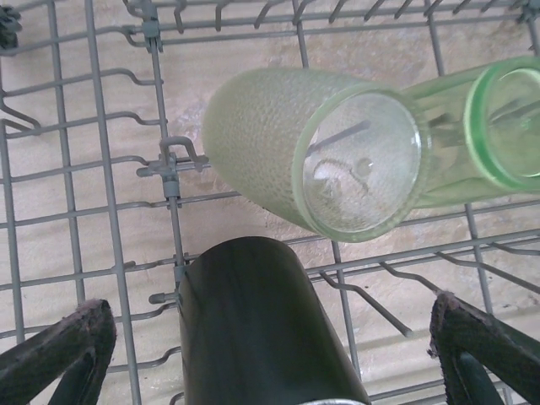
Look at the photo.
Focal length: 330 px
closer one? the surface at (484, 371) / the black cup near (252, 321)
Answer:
the surface at (484, 371)
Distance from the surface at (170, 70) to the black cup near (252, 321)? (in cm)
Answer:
21.6 cm
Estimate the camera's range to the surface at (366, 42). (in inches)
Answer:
11.6 in
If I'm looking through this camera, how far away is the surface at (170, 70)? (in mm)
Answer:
270 mm
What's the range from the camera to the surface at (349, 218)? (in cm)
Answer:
12.0 cm
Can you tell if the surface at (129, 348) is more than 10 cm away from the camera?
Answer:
yes
